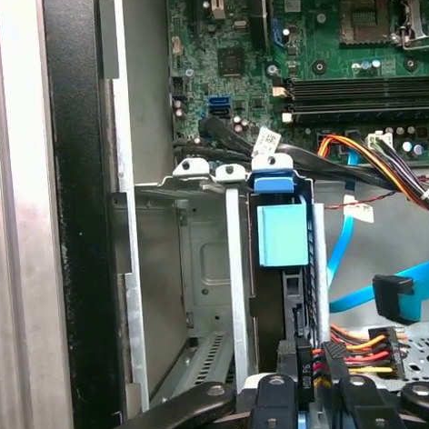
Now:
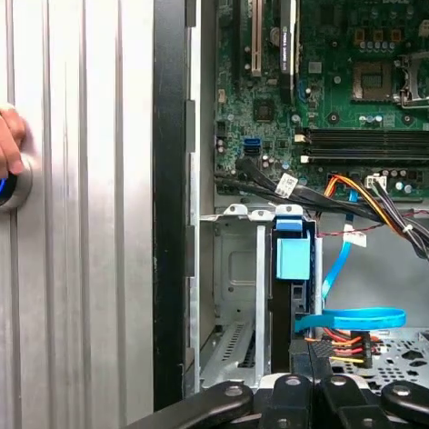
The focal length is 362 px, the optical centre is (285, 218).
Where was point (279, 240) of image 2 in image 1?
[260, 208]
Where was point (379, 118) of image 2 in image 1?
[376, 64]
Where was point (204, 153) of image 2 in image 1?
[154, 112]
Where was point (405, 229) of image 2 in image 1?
[425, 195]
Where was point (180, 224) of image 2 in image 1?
[102, 192]
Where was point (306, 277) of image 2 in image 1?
[304, 262]
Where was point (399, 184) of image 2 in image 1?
[407, 144]
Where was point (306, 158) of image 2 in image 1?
[289, 116]
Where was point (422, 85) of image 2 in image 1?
[426, 21]
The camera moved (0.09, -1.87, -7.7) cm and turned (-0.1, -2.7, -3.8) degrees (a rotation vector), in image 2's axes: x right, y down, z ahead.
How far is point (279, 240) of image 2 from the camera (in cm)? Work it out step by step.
Same point in image 1: (260, 208)
Lens distortion: small
With the camera's turn undone = (260, 208) rotated by (0.1, 2.7, 3.8) degrees = (278, 206)
Parallax in y = 206 - 240 = -34 px
Pixels from centre = 206 - 218 = -12 px
Depth = (focal length · move down - pixels from centre · move ahead) / parallax = (362 · (-1.87) - (-12) · (-7.7)) / (-34) = (-676.94 - 92.4) / (-34) = -769.34 / (-34) = 22.6 cm
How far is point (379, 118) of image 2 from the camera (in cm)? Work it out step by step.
Same point in image 1: (376, 64)
Lens distortion: small
With the camera's turn undone = (376, 64) rotated by (0.1, 2.7, 3.8) degrees = (405, 68)
Parallax in y = 68 - 118 = -50 px
Pixels from centre = 68 - 218 = -150 px
Depth = (focal length · move down - pixels from centre · move ahead) / parallax = (362 · (-1.87) - (-150) · (-7.7)) / (-50) = (-676.94 - 1155) / (-50) = -1831.94 / (-50) = 36.6 cm
